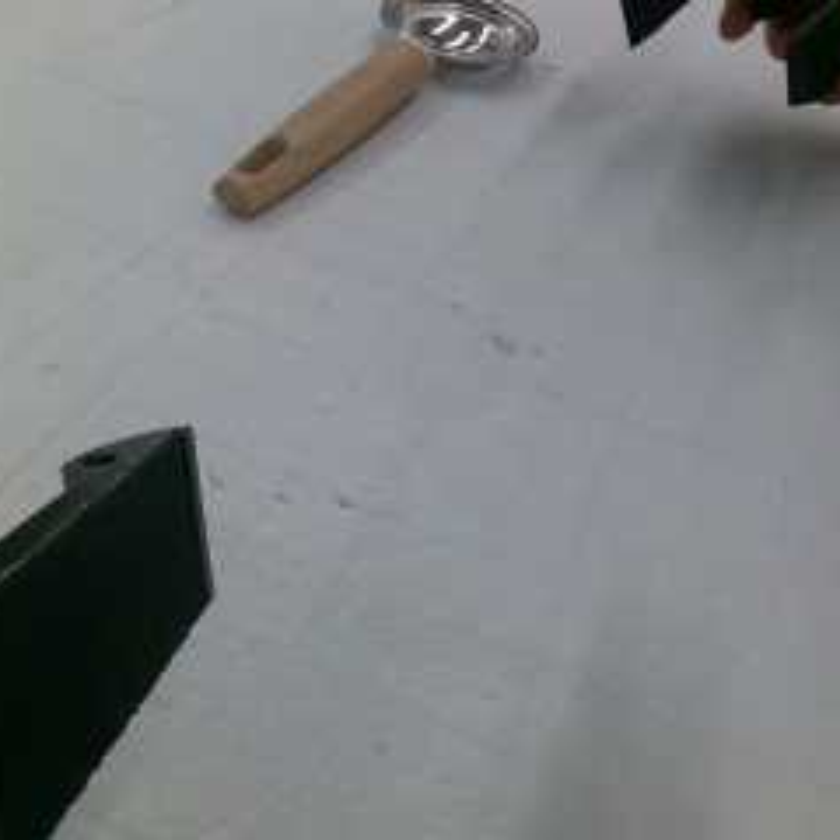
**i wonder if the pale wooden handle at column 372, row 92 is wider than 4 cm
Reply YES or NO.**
NO

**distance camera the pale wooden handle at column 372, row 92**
~28.4 cm

